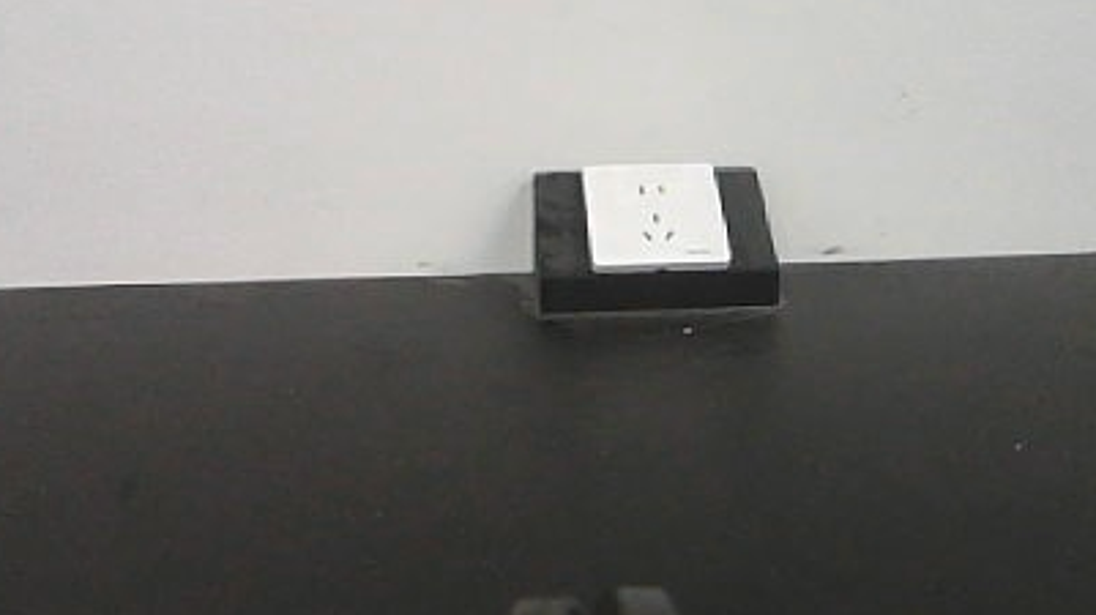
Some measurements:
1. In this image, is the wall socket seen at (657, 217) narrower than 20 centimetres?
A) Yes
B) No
A) Yes
